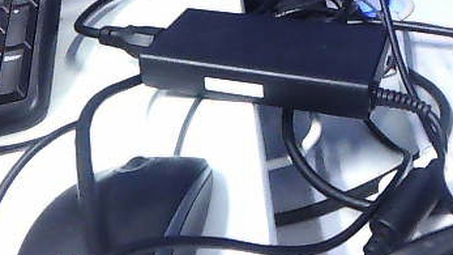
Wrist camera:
Right or left: which direction should I push the black Logitech mouse to close its gap with the photo's centre line?
Right.
Measured horizontally, which is nearer the right border of the photo: the black Logitech mouse or the black power brick at 299,64?
The black power brick.
